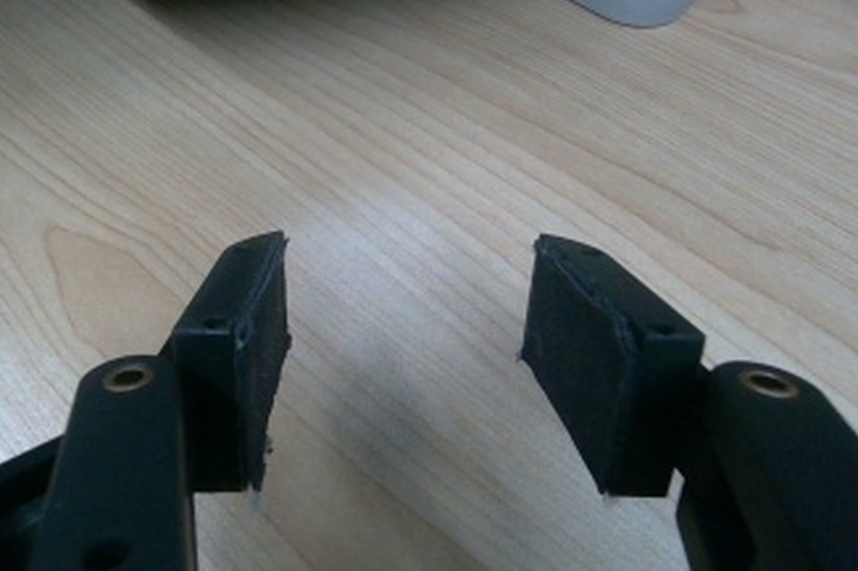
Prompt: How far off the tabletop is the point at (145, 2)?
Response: Its height is 0.0 centimeters.

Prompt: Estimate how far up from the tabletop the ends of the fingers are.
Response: The tips are 2.8 centimeters up.

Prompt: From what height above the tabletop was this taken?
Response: The camera is at 12.8 centimeters.

